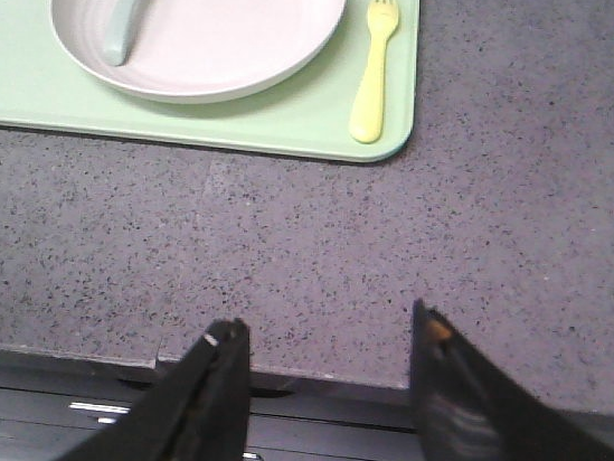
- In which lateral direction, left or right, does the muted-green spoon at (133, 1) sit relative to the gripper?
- Pretty sure it's left.
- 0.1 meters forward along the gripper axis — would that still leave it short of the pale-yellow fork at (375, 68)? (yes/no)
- yes
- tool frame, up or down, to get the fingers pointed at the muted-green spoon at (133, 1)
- Move the gripper up.
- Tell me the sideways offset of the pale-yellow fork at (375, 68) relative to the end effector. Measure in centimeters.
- Close to 3.8 centimeters right.
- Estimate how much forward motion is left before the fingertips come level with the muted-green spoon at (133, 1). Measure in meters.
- It's 0.371 meters.
